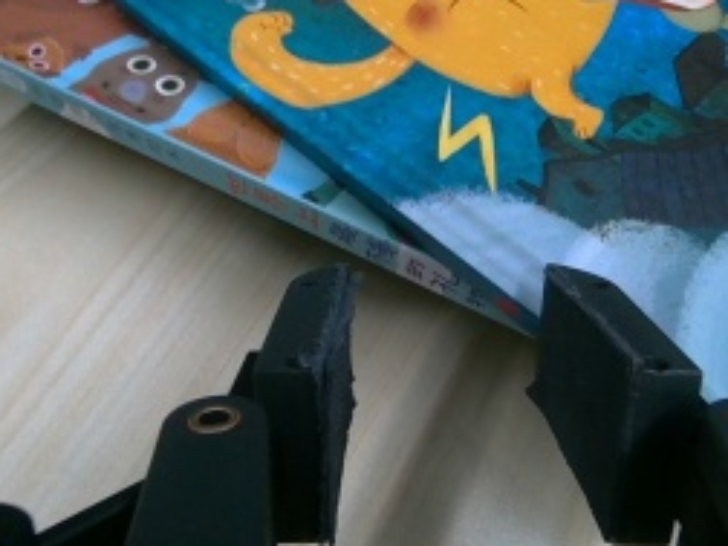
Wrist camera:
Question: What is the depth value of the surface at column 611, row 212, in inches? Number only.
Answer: 4.2

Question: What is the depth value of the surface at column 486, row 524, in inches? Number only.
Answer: 5.2

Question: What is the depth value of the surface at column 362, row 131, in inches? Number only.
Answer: 4.6

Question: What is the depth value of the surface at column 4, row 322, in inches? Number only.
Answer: 5.8

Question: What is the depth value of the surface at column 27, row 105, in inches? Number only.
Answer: 7.1

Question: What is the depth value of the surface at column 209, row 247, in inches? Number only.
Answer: 6.4

